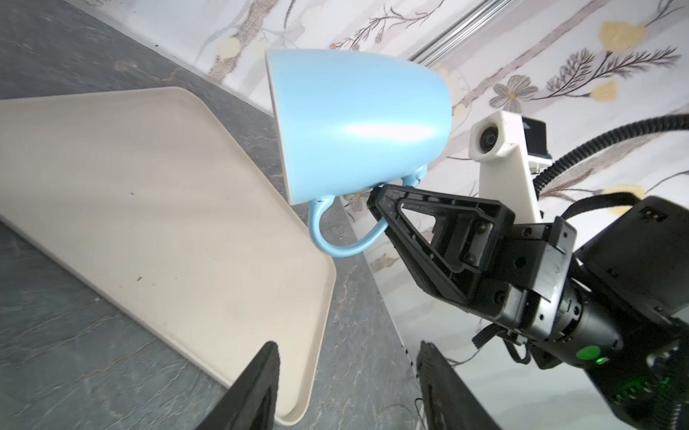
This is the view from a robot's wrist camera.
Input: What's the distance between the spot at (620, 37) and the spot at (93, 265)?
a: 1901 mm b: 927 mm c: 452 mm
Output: b
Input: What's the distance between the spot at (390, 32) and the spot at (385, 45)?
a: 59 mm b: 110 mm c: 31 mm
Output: c
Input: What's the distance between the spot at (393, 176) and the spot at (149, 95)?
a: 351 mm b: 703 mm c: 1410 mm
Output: a
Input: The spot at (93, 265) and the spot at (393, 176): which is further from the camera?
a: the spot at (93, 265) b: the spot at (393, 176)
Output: a
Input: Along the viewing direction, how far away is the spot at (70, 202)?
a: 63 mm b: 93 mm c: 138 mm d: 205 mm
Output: d
